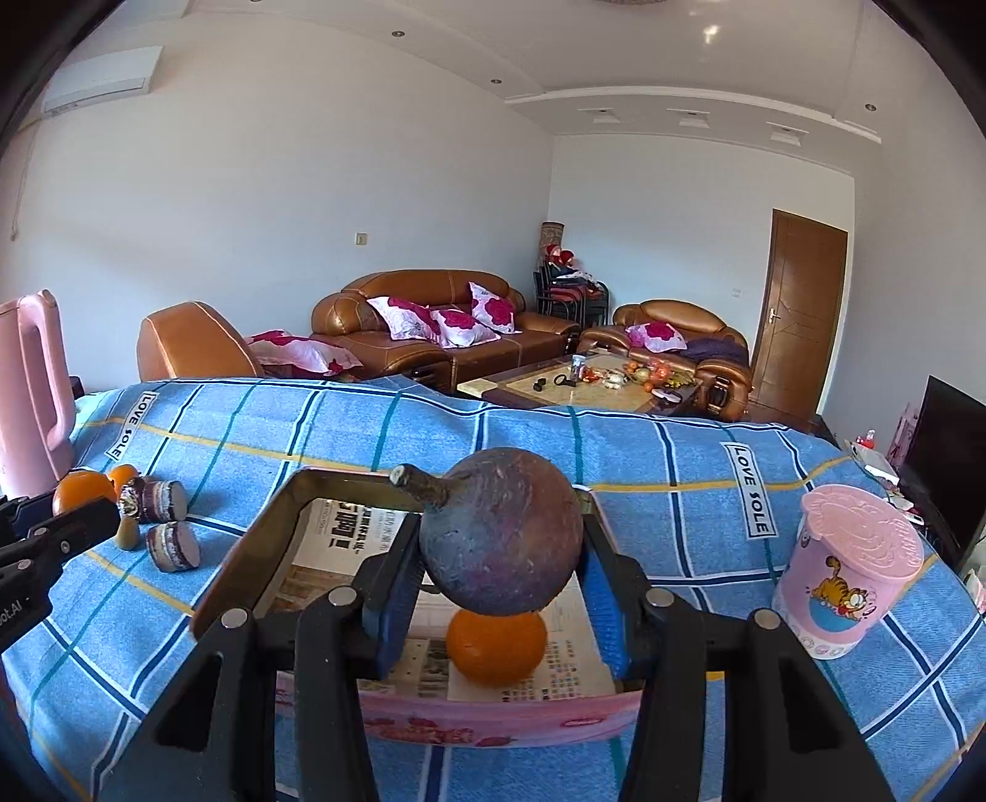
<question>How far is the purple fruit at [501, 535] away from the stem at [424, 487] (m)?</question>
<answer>Just about 0.022 m.</answer>
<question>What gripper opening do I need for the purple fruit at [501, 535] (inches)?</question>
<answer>Roughly 1.7 in.</answer>
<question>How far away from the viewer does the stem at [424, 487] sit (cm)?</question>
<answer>The depth is 9.0 cm.</answer>
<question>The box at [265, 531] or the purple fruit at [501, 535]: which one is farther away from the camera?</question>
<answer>The farther one is the box.</answer>
